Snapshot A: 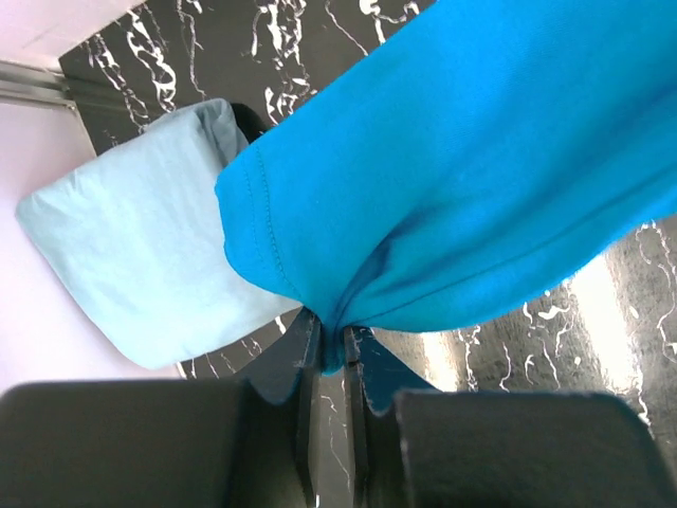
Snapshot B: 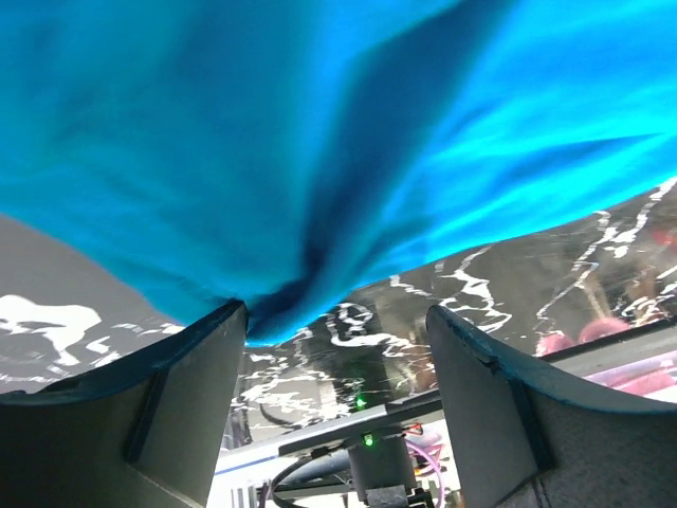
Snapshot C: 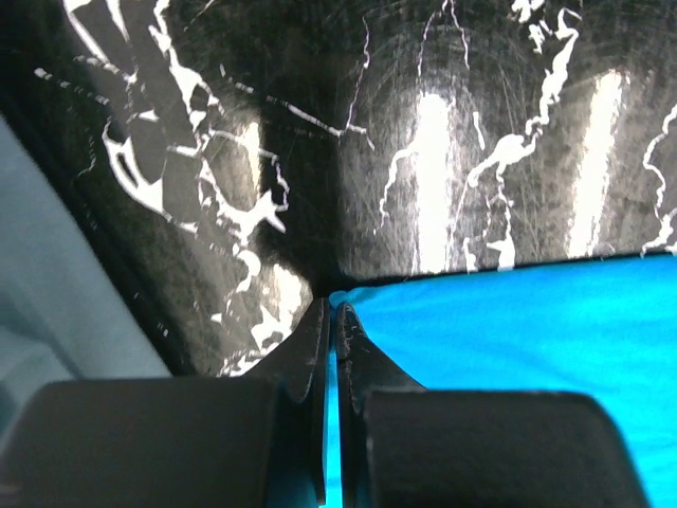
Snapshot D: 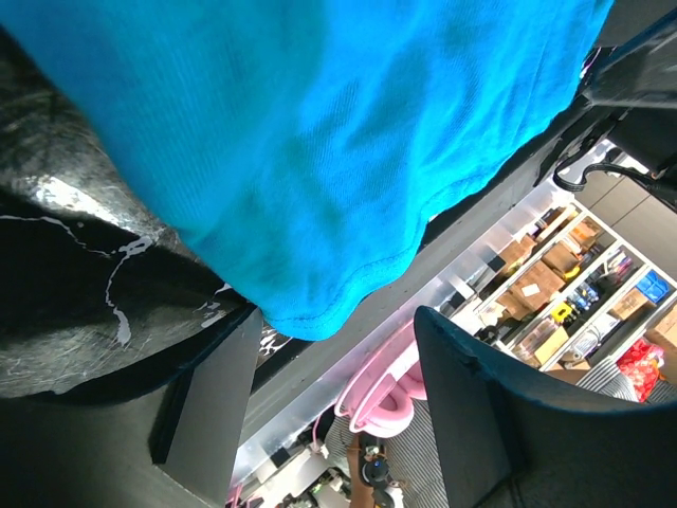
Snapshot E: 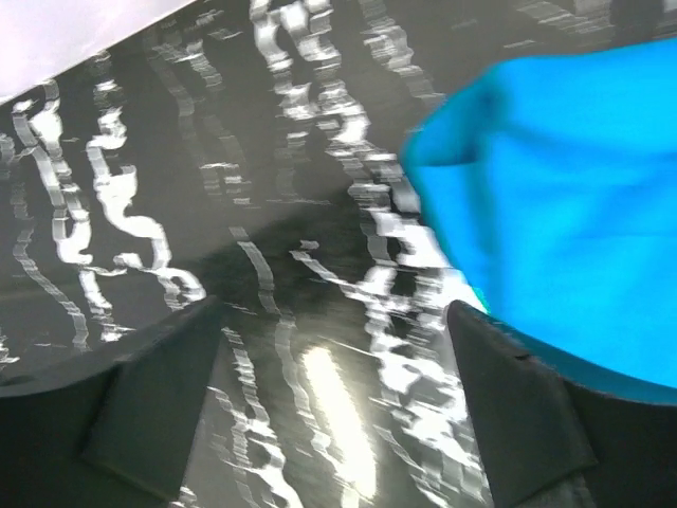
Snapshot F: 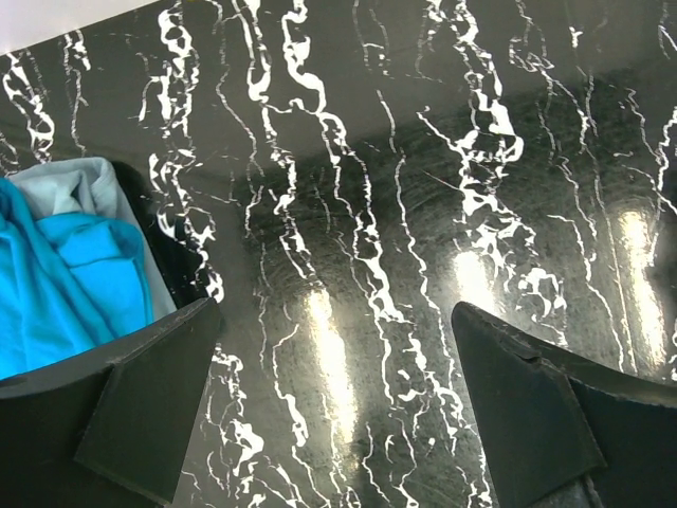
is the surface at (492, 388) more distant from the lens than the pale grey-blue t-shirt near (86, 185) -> no
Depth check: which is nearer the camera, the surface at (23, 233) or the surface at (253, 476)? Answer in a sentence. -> The surface at (23, 233) and the surface at (253, 476) differ in depth, and the closer of them is the surface at (23, 233).
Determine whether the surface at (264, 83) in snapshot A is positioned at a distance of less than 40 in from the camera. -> yes
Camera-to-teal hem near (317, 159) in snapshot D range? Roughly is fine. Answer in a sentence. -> In camera coordinates, the teal hem near (317, 159) in snapshot D has a depth of 4 in.
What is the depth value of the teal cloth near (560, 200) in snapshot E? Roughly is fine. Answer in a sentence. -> In camera coordinates, the teal cloth near (560, 200) in snapshot E has a depth of 8 in.
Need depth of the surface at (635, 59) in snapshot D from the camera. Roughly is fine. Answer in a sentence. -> Along the camera's viewing axis, the surface at (635, 59) in snapshot D is 5 in out.
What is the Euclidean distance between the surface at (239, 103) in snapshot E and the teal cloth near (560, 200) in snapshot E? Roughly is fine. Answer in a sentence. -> The Euclidean distance from the surface at (239, 103) in snapshot E to the teal cloth near (560, 200) in snapshot E measures 7 in.
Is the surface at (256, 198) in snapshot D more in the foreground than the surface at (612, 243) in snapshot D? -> yes
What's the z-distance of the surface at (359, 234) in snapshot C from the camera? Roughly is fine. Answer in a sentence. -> The surface at (359, 234) in snapshot C is at a depth of 6 in.
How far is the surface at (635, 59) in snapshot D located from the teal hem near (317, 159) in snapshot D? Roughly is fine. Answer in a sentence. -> The surface at (635, 59) in snapshot D and the teal hem near (317, 159) in snapshot D sit about 4 in from each other.
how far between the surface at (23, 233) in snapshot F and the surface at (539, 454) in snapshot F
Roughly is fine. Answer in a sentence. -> As the crow flies, the surface at (23, 233) in snapshot F to the surface at (539, 454) in snapshot F is 14 in.
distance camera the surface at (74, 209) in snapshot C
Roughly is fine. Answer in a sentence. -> Judging by eye, the surface at (74, 209) in snapshot C is 5 in from the camera.
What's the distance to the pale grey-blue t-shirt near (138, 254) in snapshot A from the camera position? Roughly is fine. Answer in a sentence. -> Along the camera's viewing axis, the pale grey-blue t-shirt near (138, 254) in snapshot A is 15 in out.
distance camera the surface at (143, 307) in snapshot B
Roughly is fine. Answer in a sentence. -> The estimated depth of the surface at (143, 307) in snapshot B from the camera is 6 in.
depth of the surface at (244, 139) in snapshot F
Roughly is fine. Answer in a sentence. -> Along the camera's viewing axis, the surface at (244, 139) in snapshot F is 14 in out.
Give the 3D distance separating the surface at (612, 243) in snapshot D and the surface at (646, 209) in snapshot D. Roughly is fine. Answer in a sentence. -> A straight line from the surface at (612, 243) in snapshot D to the surface at (646, 209) in snapshot D would be 17 in long.
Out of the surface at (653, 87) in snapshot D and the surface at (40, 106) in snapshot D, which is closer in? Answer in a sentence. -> Measured from the camera, the closer of the surface at (653, 87) in snapshot D and the surface at (40, 106) in snapshot D is the surface at (40, 106) in snapshot D.
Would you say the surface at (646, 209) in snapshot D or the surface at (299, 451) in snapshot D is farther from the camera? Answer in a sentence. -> From the camera's viewpoint, the farther of the surface at (646, 209) in snapshot D and the surface at (299, 451) in snapshot D is the surface at (646, 209) in snapshot D.
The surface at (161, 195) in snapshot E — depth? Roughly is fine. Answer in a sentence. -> The distance from the camera to the surface at (161, 195) in snapshot E comes out to 10 in.
